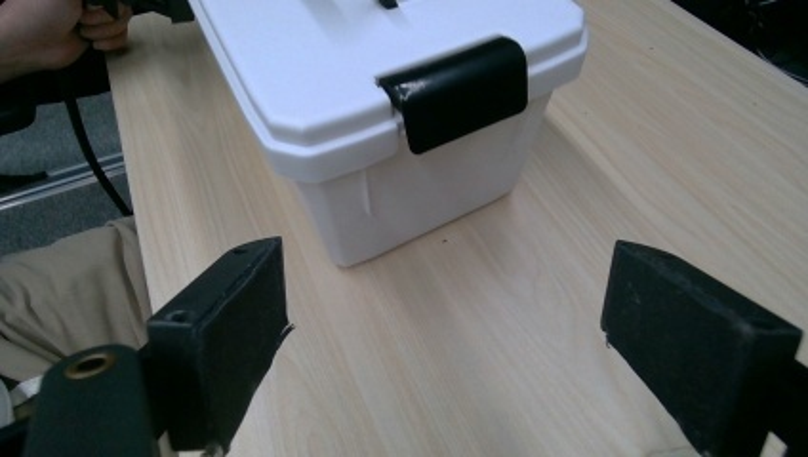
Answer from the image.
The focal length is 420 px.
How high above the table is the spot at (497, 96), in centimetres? 13.6 centimeters
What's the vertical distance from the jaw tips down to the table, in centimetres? 16.9 centimeters
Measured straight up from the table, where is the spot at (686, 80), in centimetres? 0.0 centimeters
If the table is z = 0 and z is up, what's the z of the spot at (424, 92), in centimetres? 14.6 centimeters
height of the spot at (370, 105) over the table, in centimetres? 14.6 centimeters
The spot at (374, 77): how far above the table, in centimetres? 14.7 centimeters
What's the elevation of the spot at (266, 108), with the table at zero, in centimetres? 14.6 centimeters
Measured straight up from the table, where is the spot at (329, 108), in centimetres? 14.7 centimeters
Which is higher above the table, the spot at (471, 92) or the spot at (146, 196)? the spot at (471, 92)
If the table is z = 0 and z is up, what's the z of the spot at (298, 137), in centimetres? 14.2 centimeters
